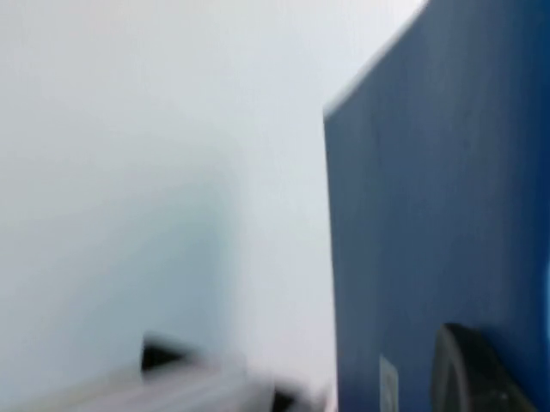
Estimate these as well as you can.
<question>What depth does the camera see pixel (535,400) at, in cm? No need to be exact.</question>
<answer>9</answer>
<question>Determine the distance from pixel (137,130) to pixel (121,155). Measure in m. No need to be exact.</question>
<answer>0.02</answer>
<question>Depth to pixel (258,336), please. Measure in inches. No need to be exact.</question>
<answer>16</answer>
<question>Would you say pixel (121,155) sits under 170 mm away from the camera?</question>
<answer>No.</answer>
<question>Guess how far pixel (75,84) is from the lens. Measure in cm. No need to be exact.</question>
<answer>38</answer>
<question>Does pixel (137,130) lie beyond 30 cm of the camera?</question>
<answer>Yes.</answer>
